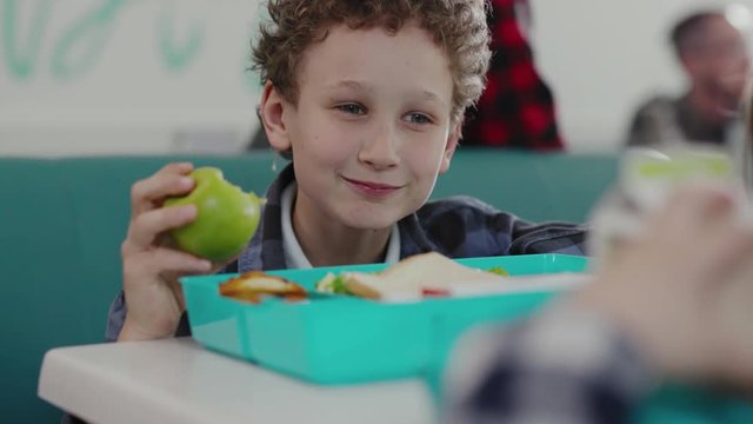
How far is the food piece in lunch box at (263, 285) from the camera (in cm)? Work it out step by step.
Endpoints: (218, 290), (305, 290)
True size ~ 5.1 cm
Size in the image = 305 - 218 = 87 px
Focal length ~ 1650 px
Depth = focal length * true size / size in the image = 1650 * 5.1 / 87 = 96.7 cm
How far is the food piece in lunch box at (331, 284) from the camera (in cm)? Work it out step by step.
Endpoints: (316, 289), (348, 290)
True size ~ 1.9 cm
Size in the image = sqrt((348 - 316)**2 + (290 - 289)**2) = 32 px
Depth = focal length * true size / size in the image = 1650 * 1.9 / 32 = 98.0 cm
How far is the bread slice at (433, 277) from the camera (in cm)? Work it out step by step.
Endpoints: (342, 282), (504, 277)
True size ~ 9.6 cm
Size in the image = sqrt((504 - 342)**2 + (282 - 277)**2) = 162 px
Depth = focal length * true size / size in the image = 1650 * 9.6 / 162 = 97.8 cm
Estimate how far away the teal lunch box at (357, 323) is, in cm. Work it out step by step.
Endpoints: (183, 290), (585, 267)
True size ~ 21.6 cm
Size in the image = sqrt((585 - 183)**2 + (290 - 267)**2) = 403 px
Depth = focal length * true size / size in the image = 1650 * 21.6 / 403 = 88.4 cm
